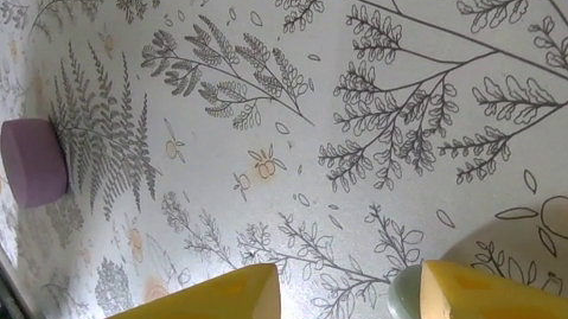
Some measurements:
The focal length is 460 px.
<question>Where do I need to move, side to side and up and down, to be pointing at the small pale-green bud?</question>
<answer>Right 1.4 centimeters, then down 2.1 centimeters</answer>
<question>How far does the TCP still need to travel forward to reach the level of the small pale-green bud?</question>
<answer>1.4 centimeters</answer>
<question>Operator question: is the purple case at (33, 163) on the right of the gripper?</question>
<answer>No</answer>
<question>Tell me the along-axis distance from the gripper's tips to the purple case.</question>
<answer>17.2 centimeters</answer>
